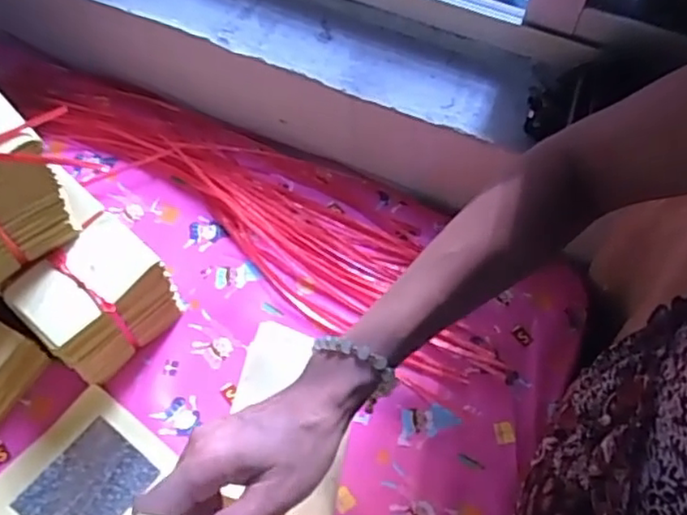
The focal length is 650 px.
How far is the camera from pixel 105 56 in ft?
2.81

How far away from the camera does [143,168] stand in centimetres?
78.9

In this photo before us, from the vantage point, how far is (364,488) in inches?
24.46

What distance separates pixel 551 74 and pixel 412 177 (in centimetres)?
18.7

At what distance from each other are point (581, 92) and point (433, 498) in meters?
0.42

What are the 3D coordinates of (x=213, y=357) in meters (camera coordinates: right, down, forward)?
(-0.136, 0.104, 0.684)

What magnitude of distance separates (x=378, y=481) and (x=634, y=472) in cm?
33.5

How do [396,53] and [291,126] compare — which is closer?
[396,53]

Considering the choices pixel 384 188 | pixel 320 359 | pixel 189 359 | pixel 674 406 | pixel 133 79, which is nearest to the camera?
pixel 674 406

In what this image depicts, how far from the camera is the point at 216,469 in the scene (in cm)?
34.8

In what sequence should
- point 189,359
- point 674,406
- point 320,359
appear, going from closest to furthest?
point 674,406 → point 320,359 → point 189,359

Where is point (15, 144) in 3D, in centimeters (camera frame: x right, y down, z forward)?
(-25.1, -8.7, 49.5)

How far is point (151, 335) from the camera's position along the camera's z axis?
0.68m

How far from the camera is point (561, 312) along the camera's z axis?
708 millimetres

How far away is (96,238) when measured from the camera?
602 mm

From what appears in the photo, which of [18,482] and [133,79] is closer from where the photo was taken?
[18,482]

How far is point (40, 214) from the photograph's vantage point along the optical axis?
0.55 meters

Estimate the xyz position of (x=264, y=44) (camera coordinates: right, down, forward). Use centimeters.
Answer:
(-9.0, -24.2, 72.8)

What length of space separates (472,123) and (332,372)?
0.38 metres

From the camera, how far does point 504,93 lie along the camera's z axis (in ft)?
2.27

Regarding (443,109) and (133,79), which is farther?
(133,79)

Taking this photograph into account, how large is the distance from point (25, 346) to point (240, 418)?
0.35 meters

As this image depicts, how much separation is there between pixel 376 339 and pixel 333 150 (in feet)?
1.45
